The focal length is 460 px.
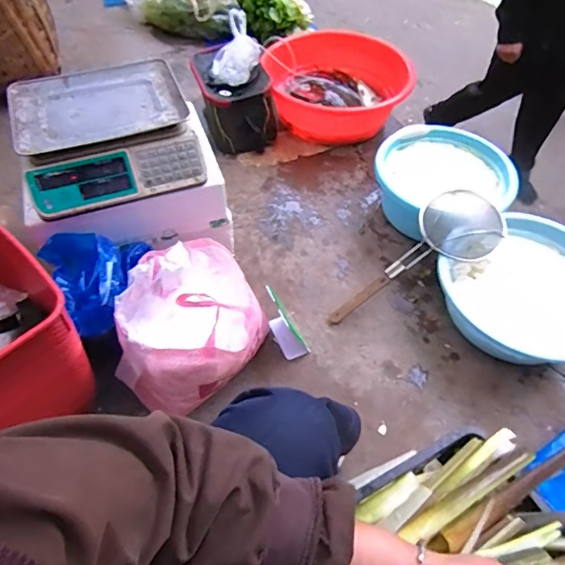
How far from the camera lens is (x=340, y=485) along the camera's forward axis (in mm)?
371

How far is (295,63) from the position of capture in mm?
1559

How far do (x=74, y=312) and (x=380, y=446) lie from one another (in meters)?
0.628

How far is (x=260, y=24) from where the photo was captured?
171.1 cm

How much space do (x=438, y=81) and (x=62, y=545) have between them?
276.8 centimetres

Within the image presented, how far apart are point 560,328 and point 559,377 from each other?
5.09 inches

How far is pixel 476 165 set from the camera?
1.148m

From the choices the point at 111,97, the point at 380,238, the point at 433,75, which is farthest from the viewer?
the point at 433,75

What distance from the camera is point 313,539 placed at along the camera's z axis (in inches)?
13.35

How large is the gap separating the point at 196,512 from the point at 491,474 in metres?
0.587

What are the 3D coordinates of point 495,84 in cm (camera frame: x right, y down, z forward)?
(91.2, -85.1, 196.8)

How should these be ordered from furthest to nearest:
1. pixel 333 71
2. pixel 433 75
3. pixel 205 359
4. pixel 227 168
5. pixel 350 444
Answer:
1. pixel 433 75
2. pixel 333 71
3. pixel 227 168
4. pixel 205 359
5. pixel 350 444

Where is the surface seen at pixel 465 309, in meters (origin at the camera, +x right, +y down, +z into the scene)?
(0.405, 0.060, 1.017)

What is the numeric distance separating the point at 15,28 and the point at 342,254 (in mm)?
1156

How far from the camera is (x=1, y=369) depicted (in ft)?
2.102

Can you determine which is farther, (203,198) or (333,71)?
(333,71)

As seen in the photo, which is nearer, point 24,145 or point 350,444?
point 350,444

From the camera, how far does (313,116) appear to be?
1410 millimetres

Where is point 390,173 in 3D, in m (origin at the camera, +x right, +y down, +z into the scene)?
(0.285, -0.288, 1.210)

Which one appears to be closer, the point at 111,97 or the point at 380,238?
the point at 111,97

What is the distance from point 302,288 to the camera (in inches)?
44.43

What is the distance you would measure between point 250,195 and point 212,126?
0.794 ft

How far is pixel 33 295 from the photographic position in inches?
35.56
